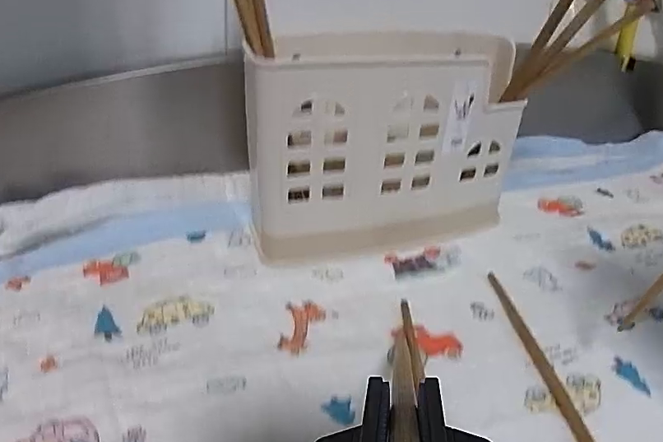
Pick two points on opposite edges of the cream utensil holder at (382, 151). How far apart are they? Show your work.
Physical span ≈ 15.5 cm
Opposite edges: (381, 33), (393, 249)
Apparent span = √((393 − 381)² + (249 − 33)²) = 216 px
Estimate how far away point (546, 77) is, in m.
0.336
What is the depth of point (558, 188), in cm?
47.3
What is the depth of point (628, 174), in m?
0.523
